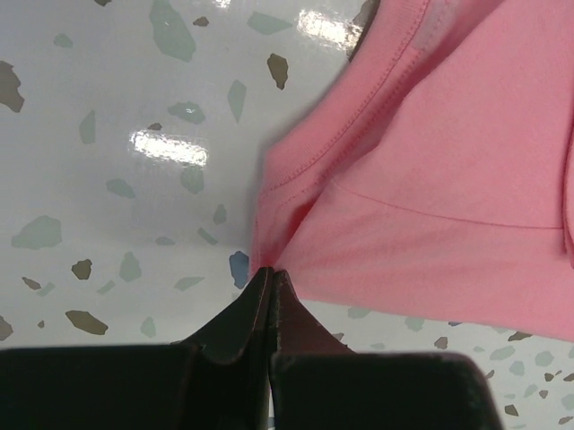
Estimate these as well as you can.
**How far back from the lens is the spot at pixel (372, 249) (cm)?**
16.6 cm

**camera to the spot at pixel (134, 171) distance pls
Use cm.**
14.3 cm

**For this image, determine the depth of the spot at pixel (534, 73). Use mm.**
138 mm

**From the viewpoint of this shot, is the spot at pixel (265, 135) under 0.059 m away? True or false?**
false

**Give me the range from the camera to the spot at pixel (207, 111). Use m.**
0.135 m

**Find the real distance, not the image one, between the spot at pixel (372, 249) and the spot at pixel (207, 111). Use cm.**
9.5 cm

